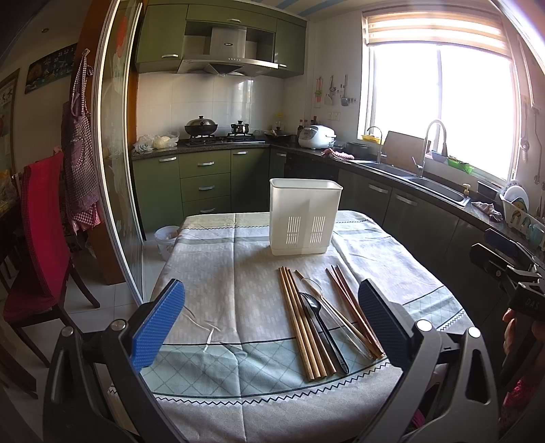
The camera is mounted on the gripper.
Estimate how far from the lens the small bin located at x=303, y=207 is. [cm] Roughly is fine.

41

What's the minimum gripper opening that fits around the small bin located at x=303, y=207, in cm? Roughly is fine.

14

